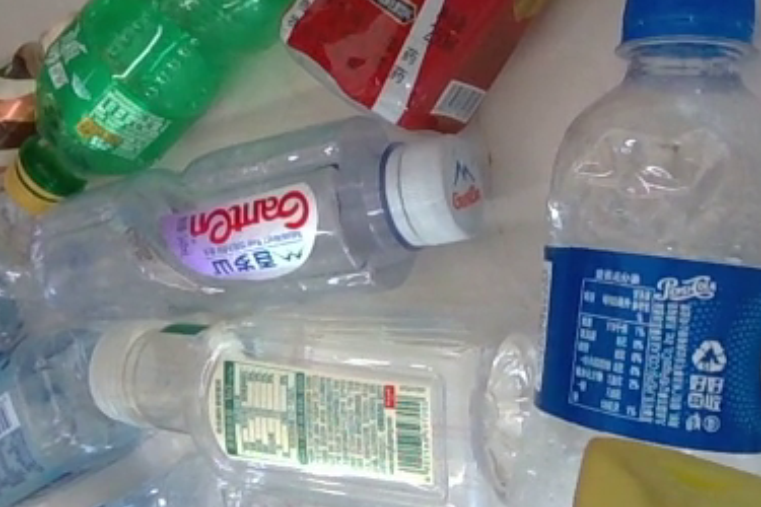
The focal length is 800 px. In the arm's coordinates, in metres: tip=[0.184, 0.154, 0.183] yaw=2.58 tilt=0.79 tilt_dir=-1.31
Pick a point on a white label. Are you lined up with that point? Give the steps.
White label: at (333, 416)
Going straight down, the gripper lands at: (574, 351)
Gap right in the image ≈ -0.066 m
Gap up in the image ≈ -0.024 m
Image right, in the arm's axes = (cos(yaw), sin(yaw)) = (cos(2.58), sin(2.58)) = (-0.846, 0.533)
Image up, in the arm's axes = (-sin(yaw), cos(yaw)) = (-0.533, -0.846)
Move = gap right × image right + gap up × image up = -0.066 × (-0.846, 0.533) + (-0.024) × (-0.533, -0.846) = (0.069, -0.015) m
Target = tip + move = (0.184, 0.154) + (0.069, -0.015) = (0.253, 0.139) m
Distance to move = √(0.069² + (-0.015)²) = 0.071 m
Lined up (within 0.02 m)? 0.071 ≥ 0.02, so no
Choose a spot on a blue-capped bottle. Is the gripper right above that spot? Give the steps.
Blue-capped bottle: at (668, 293)
Going straight down, the gripper lands at: (574, 351)
Gap right in the image ≈ 0.020 m
Gap up in the image ≈ 0.015 m
Image right, in the arm's axes = (cos(yaw), sin(yaw)) = (cos(2.58), sin(2.58)) = (-0.846, 0.533)
Image up, in the arm's axes = (-sin(yaw), cos(yaw)) = (-0.533, -0.846)
Move = gap right × image right + gap up × image up = 0.020 × (-0.846, 0.533) + 0.015 × (-0.533, -0.846) = (-0.025, -0.002) m
Target = tip + move = (0.184, 0.154) + (-0.025, -0.002) = (0.159, 0.152) m
Distance to move = √((-0.025)² + (-0.002)²) = 0.025 m
Lined up (within 0.02 m)? 0.025 ≥ 0.02, so no
